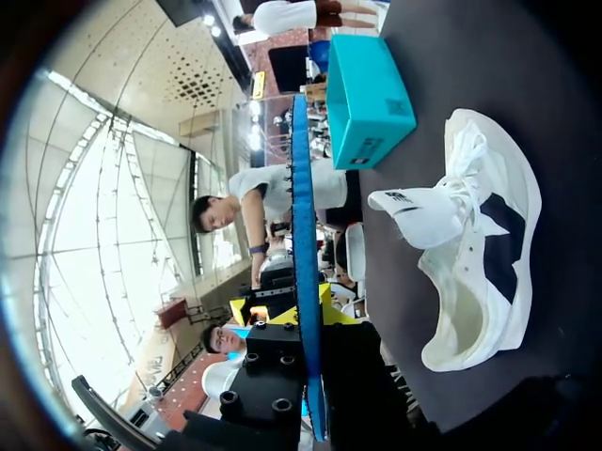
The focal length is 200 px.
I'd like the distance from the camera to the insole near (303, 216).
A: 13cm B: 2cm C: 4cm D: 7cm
D
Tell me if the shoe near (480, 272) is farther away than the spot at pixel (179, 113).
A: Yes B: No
B
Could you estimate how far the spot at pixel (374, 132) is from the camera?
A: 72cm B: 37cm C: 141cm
B
